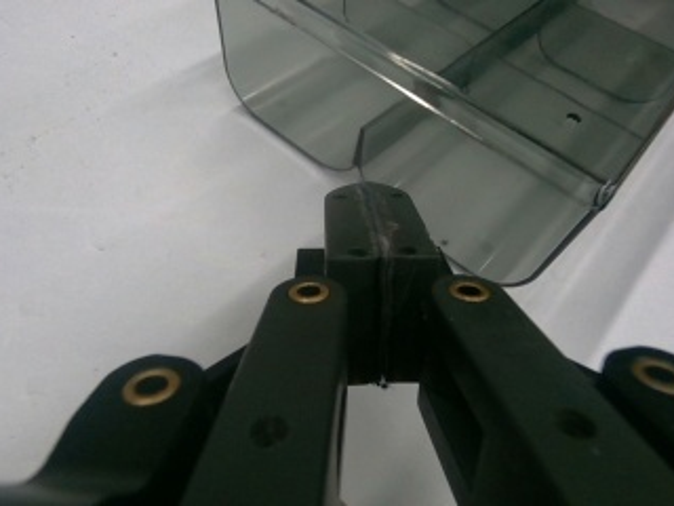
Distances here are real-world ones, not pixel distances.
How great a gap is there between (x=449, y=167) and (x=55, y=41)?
15.9 cm

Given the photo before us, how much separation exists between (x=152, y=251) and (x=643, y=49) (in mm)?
234

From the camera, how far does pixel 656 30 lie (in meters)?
0.216

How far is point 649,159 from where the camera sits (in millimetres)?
178

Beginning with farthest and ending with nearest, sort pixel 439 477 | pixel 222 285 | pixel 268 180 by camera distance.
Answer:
pixel 268 180
pixel 222 285
pixel 439 477

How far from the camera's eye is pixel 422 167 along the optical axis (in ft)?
0.524

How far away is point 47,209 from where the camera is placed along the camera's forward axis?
0.134 metres

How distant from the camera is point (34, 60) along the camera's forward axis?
0.556 ft

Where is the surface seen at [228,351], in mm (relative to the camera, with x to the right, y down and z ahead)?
(-28, 25, 117)

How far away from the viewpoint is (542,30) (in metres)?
0.207

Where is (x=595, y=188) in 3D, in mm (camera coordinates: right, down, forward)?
(53, -13, 94)

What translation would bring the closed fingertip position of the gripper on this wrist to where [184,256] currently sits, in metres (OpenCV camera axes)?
(-0.049, 0.005, 0.023)

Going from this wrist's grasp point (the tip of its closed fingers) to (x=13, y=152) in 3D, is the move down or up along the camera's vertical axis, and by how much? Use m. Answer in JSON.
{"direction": "up", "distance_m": 0.027}

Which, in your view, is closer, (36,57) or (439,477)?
(439,477)

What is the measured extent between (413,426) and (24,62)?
0.606 feet

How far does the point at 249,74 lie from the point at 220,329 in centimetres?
8.5

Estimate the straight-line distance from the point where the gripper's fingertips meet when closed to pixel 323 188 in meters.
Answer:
0.047

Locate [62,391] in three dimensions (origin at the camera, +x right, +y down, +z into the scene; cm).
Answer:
(-6.5, 3.2, 10.7)

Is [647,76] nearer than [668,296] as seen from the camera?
No

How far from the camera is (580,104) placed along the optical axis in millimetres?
187

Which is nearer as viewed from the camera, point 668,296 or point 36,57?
point 668,296

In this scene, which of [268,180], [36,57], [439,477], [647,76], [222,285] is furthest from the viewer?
[647,76]

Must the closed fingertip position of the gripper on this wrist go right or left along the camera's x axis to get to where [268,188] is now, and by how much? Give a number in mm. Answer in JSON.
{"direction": "left", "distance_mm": 27}

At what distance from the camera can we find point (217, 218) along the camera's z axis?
0.457ft

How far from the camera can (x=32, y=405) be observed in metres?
0.105

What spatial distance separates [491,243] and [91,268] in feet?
0.388

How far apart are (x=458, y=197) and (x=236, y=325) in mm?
84
